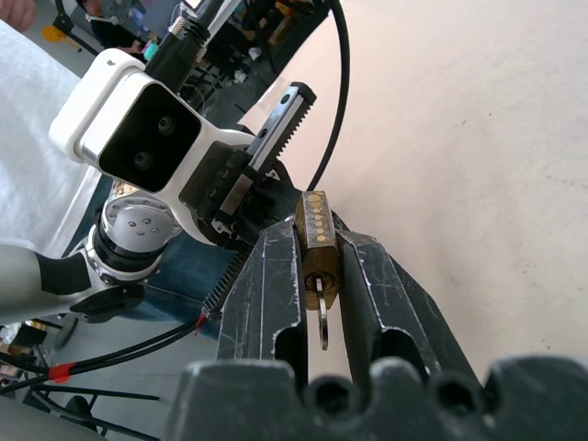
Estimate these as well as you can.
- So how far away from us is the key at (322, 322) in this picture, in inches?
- About 3.6 in.
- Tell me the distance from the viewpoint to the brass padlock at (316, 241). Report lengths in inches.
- It's about 3.5 in away.
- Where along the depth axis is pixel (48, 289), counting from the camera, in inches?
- I'd estimate 10.6 in.
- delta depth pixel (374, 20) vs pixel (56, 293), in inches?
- Close to 6.2 in.
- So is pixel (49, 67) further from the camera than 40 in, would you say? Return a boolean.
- false
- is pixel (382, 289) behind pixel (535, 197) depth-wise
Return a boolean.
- false
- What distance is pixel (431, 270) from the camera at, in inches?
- It's about 8.3 in away.
